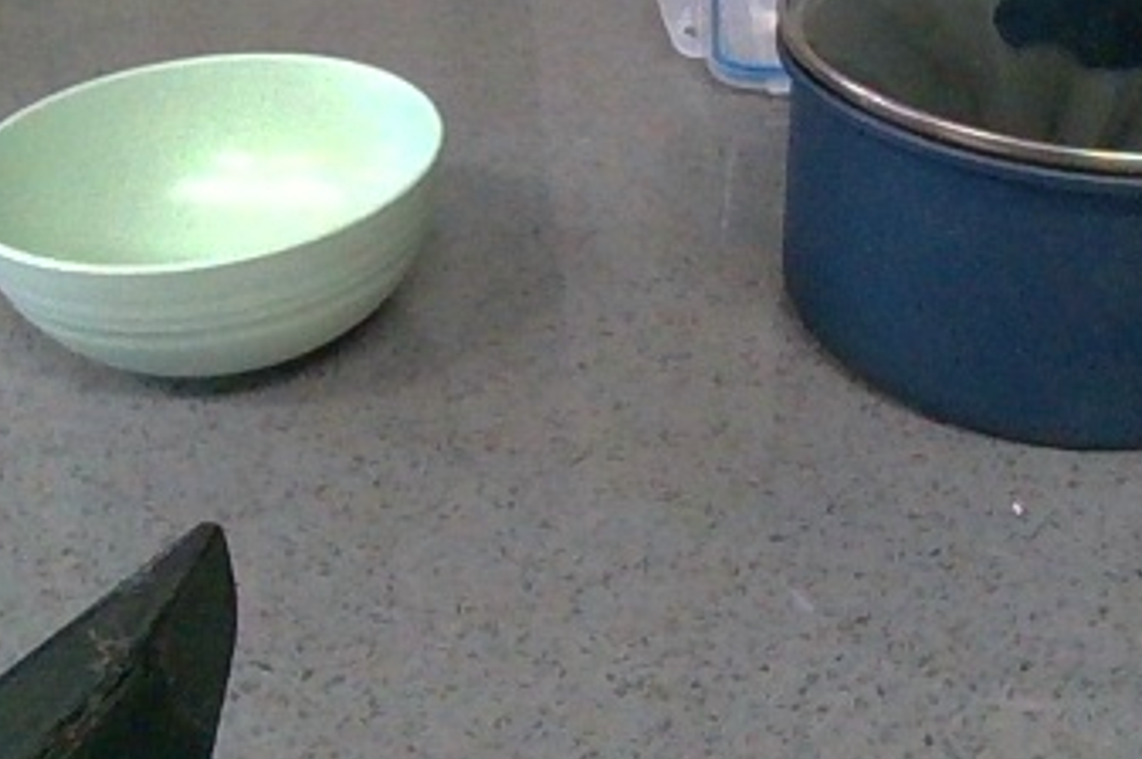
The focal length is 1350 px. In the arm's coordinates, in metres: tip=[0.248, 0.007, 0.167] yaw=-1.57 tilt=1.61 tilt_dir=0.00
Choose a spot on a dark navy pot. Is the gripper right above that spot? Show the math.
Dark navy pot: pixel (1092, 194)
Going straight down, the gripper lands: below the image
Gap right in the image ≈ 0.093 m
Gap up in the image ≈ 0.210 m
Image right, in the arm's axes = (cos(yaw), sin(yaw)) = (cos(-1.57), sin(-1.57)) = (0.001, -1.000)
Image up, in the arm's axes = (-sin(yaw), cos(yaw)) = (1.000, 0.001)
Move = gap right * image right + gap up * image up = 0.093 * (0.001, -1.000) + 0.210 * (1.000, 0.001) = (0.210, -0.093) m
New position = tip + move = (0.248, 0.007) + (0.210, -0.093) = (0.458, -0.086) m
Distance to move = sqrt(0.210^2 + (-0.093)^2) = 0.230 m
Lined up (within 0.02 m)? 0.230 >= 0.02, so no
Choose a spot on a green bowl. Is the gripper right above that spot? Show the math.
Green bowl: pixel (201, 211)
Going straight down, the gripper lands: below the image
Gap right in the image ≈ -0.160 m
Gap up in the image ≈ 0.320 m
Image right, in the arm's axes = (cos(yaw), sin(yaw)) = (cos(-1.57), sin(-1.57)) = (0.001, -1.000)
Image up, in the arm's axes = (-sin(yaw), cos(yaw)) = (1.000, 0.001)
Move = gap right * image right + gap up * image up = -0.160 * (0.001, -1.000) + 0.320 * (1.000, 0.001) = (0.320, 0.160) m
New position = tip + move = (0.248, 0.007) + (0.320, 0.160) = (0.568, 0.167) m
Distance to move = sqrt(0.320^2 + 0.160^2) = 0.358 m
Lined up (within 0.02 m)? 0.358 >= 0.02, so no
